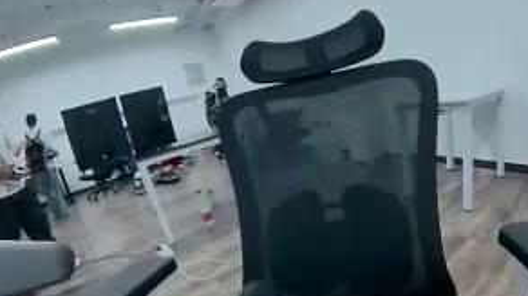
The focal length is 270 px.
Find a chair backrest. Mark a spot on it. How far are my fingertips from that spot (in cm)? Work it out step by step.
Where the fingertips would meet: pixel (271, 295), depth ≈ 10.7 cm
Chair backrest: pixel (330, 152), depth ≈ 61.3 cm
Forward = object depth - fingertip depth = 61.3 - 10.7 = 50.6 cm
Right of the fingertips ≈ 10.2 cm
Down from the fingertips ≈ -8.6 cm
Distance = sqrt(forward^2 + right^2 + down^2) = sqrt(50.6^2 + 10.2^2 + (-8.6)^2) = 52.3 cm
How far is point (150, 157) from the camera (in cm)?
193.7
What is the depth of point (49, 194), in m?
3.43
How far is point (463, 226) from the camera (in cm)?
155.0
